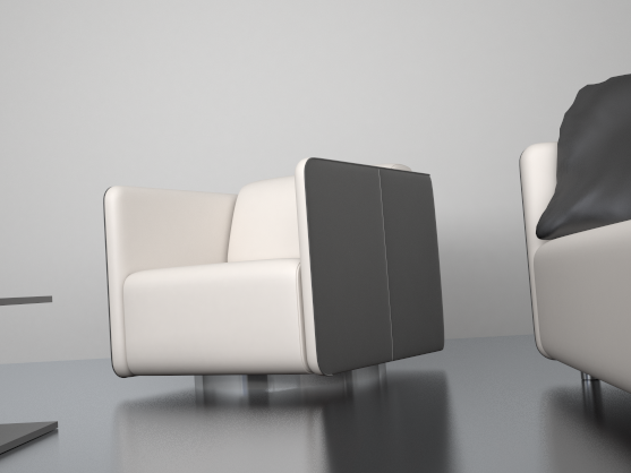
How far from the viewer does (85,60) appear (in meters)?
5.11

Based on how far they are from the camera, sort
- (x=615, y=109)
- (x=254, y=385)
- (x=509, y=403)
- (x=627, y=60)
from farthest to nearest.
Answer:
(x=627, y=60), (x=254, y=385), (x=615, y=109), (x=509, y=403)

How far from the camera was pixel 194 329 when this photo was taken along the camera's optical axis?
116 inches

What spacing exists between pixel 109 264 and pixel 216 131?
2.00 metres

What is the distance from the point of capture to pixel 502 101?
4877mm

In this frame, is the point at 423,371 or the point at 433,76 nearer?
the point at 423,371

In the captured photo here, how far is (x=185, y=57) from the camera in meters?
5.05

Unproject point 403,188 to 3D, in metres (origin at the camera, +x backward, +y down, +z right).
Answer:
(-3.30, -0.16, 0.29)

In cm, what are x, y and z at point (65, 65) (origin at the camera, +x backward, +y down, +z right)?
(-512, -90, -131)

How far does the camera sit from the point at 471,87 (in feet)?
16.0

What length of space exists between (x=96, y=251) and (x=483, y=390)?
2.91 meters

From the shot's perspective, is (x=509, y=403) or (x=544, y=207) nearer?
(x=509, y=403)

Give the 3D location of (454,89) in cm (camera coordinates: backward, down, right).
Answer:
(-490, -72, 68)

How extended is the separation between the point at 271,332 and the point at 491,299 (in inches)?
88.5

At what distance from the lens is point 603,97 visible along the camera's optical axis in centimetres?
274

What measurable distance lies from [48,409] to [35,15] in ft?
9.68

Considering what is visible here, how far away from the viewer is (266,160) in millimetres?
4983

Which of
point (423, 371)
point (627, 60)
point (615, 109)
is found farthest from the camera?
point (627, 60)

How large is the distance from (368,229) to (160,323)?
69 cm

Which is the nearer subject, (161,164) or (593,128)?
(593,128)

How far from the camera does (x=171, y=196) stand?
11.0ft

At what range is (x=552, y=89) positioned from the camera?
4.85m

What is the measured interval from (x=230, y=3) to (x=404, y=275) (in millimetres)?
2341
